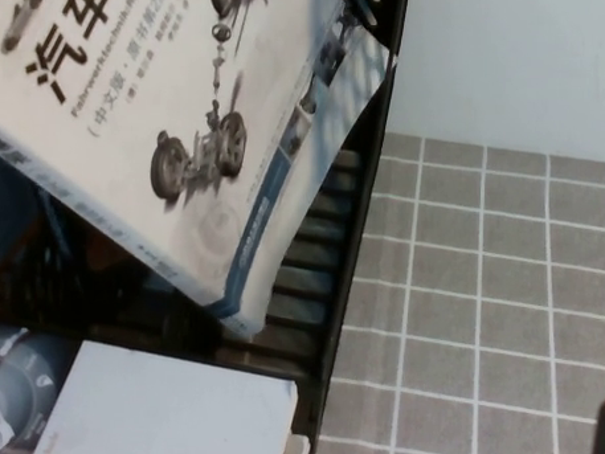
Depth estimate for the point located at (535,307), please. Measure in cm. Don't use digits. fifty-three centimetres
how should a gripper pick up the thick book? Clamp it firmly across the spine and pages together so the cover doesn't flop open, and lift slowly because it's probably heavy.
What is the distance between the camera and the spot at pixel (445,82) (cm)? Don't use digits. fifty-eight centimetres
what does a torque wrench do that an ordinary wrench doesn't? It lets you tighten a fastener to a set torque, so you don't over- or under-tighten it.
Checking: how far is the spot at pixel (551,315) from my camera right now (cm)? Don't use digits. fifty-three centimetres
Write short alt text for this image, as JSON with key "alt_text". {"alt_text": "A thick book with Chinese text on its cover sits in a dark crate beside grey tiles."}
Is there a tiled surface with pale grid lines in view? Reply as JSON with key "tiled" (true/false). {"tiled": true}
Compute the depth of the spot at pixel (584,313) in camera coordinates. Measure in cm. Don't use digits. fifty-three centimetres
